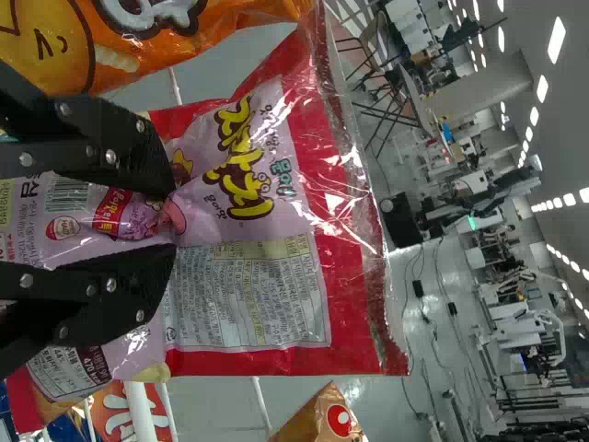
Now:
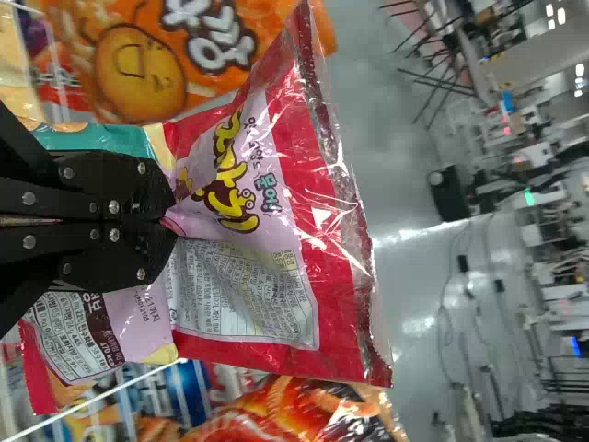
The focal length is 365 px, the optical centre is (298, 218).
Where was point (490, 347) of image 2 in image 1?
[449, 371]
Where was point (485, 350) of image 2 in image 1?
[444, 375]
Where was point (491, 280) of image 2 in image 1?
[444, 303]
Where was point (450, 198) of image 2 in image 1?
[402, 224]
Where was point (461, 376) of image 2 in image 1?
[424, 405]
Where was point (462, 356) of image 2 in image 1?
[424, 384]
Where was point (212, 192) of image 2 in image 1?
moved
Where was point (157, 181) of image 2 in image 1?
moved
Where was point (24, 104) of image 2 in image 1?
out of view
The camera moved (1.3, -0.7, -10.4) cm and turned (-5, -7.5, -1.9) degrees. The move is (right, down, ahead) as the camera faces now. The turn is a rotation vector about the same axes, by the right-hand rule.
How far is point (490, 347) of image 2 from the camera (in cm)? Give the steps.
Same point in image 1: (449, 371)
Lens distortion: small
Without the rotation = (449, 371) rotated by (5, 7.5, 1.9) degrees = (497, 349)
Shift in x = 497 − 490 = 7 px, too small to triangulate
Depth by eye ≈ 411.0 cm
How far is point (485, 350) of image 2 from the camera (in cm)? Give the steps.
Same point in image 1: (444, 375)
Lens distortion: small
Without the rotation = (444, 375) rotated by (5, 7.5, 1.9) degrees = (491, 352)
Shift in x = 491 − 485 = 6 px, too small to triangulate
Depth by eye ≈ 398.7 cm
